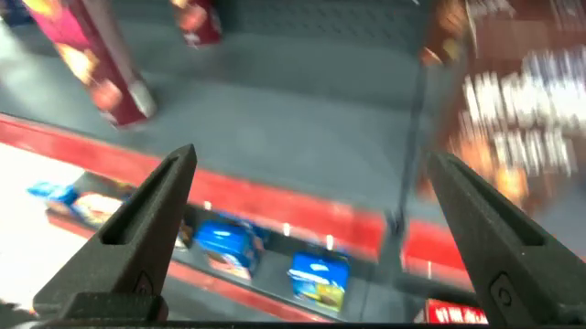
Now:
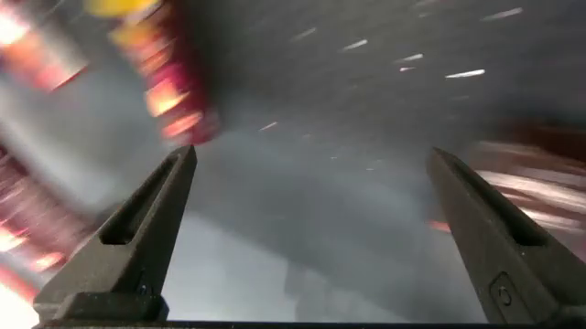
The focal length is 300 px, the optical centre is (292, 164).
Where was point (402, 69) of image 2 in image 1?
out of view
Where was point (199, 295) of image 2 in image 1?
[221, 121]
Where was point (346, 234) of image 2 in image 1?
[344, 72]
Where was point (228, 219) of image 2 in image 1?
[239, 78]
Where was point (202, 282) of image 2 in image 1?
[223, 113]
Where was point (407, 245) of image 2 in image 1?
[400, 71]
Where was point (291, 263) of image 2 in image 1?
[299, 94]
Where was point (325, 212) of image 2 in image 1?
[324, 63]
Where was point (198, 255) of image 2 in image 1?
[216, 100]
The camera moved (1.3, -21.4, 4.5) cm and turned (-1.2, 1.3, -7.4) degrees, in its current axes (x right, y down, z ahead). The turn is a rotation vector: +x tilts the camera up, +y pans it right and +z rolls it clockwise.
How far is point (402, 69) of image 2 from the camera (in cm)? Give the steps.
Same point in image 1: out of view, so can't triangulate
Depth ≈ 29.7 cm
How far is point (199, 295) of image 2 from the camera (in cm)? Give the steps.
Same point in image 1: (221, 121)
Lens distortion: small
With the camera's turn undone = (221, 121) rotated by (1.2, -1.3, 7.4) degrees = (220, 105)
Disparity in y = 105 − 295 = -190 px
Pixels from centre = 105 − 164 = -59 px
Depth = (focal length × move down − pixels from centre × move ahead) / disparity = (300 × (-21.4) − (-59) × 4.5) / (-190) = (-6420 − (-265.5)) / (-190) = -6154.5 / (-190) = 32.4 cm
